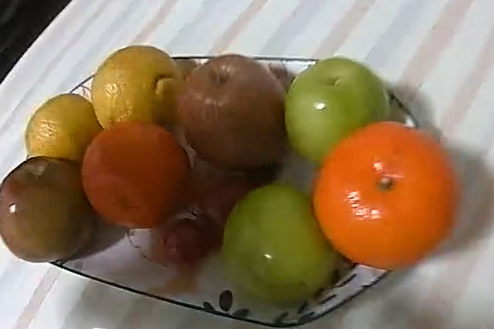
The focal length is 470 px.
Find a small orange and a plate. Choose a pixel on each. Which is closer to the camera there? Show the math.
Small orange: pixel (387, 184), depth ≈ 18.0 cm
Plate: pixel (124, 266), depth ≈ 26.7 cm
Comparison: 18.0 < 26.7
Closer: small orange
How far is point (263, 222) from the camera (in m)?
0.210
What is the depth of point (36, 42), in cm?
41.4
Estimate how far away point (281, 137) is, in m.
0.250
